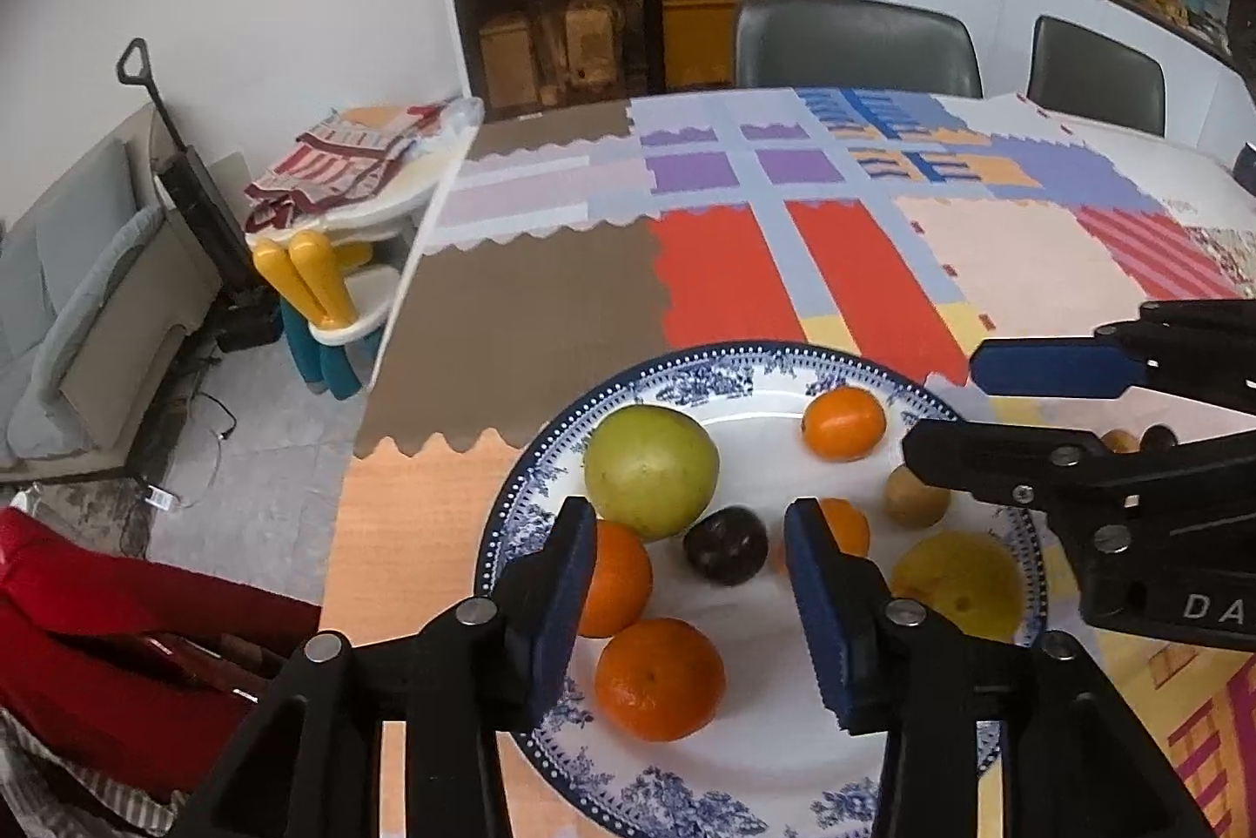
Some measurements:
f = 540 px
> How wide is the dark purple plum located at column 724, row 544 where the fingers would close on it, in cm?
2.9 cm.
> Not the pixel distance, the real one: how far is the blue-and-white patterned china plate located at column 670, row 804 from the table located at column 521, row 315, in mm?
251 mm.
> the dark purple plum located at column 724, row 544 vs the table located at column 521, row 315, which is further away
The table.
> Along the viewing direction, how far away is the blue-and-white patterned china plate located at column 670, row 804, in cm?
12.7 cm.
